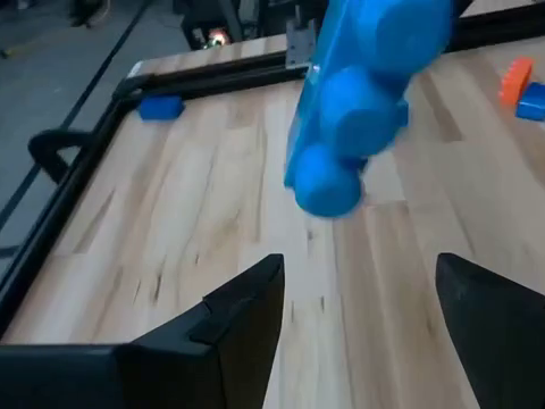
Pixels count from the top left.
(1) Is the dark blue block at (x=538, y=98) sitting left or right of the fingertips?
A: left B: right
Solution: B
(2) Estimate how much forward motion is left before the fingertips draw level with the dark blue block at (x=538, y=98).
A: 4.8 in B: 24.0 in C: 14.0 in D: 8.2 in
Solution: C
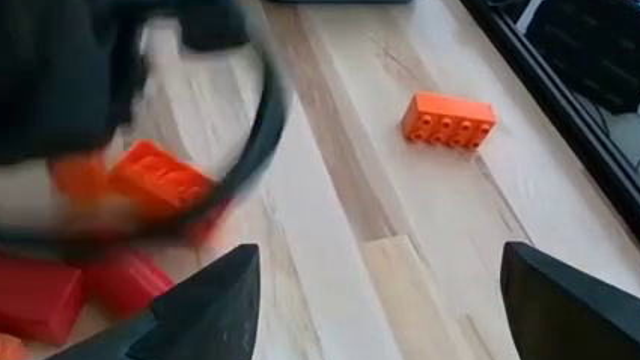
(3) Is the block at (x=12, y=294) sitting left or right of the fingertips?
A: right B: left
Solution: B
(4) Estimate how much forward motion is left before the fingertips draw level with the block at (x=12, y=294).
A: 8.4 in B: 3.7 in C: 5.6 in
Solution: B
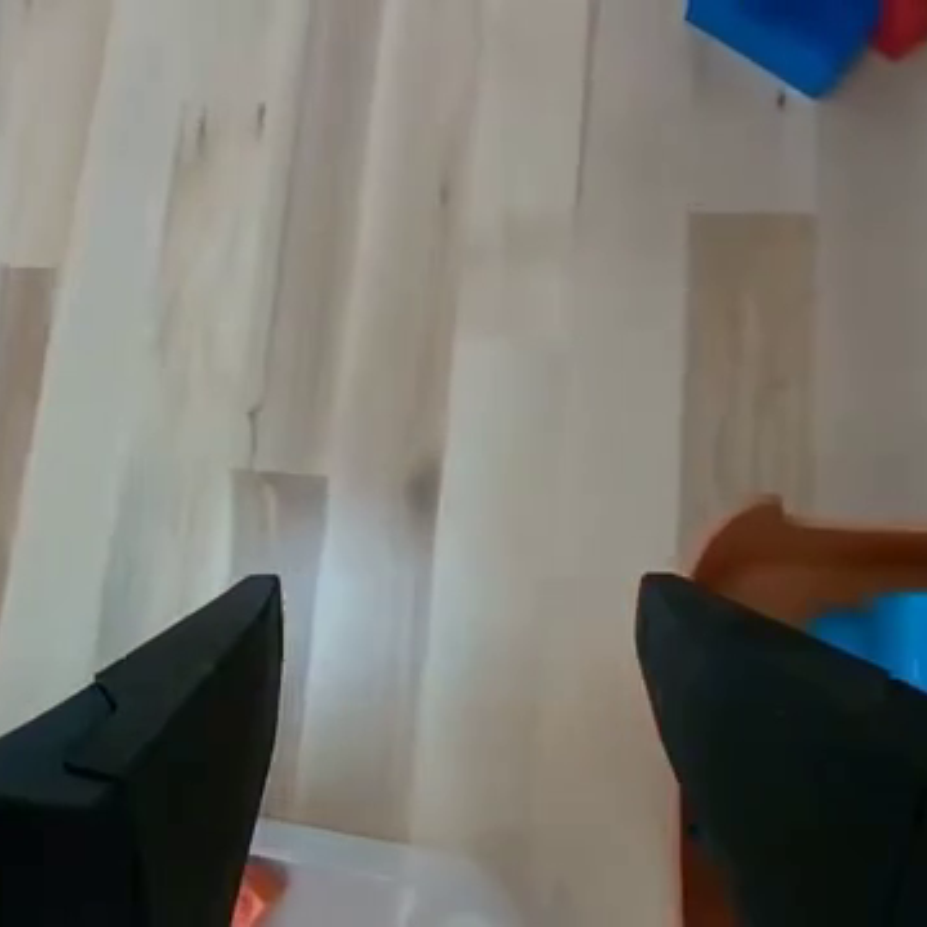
(5) Is the red block sitting left or right of the fingertips?
A: left B: right
Solution: B
(6) Estimate how much forward motion is left before the fingertips draw level with the red block.
A: 15.7 in B: 4.3 in C: 10.2 in D: 6.6 in
Solution: C
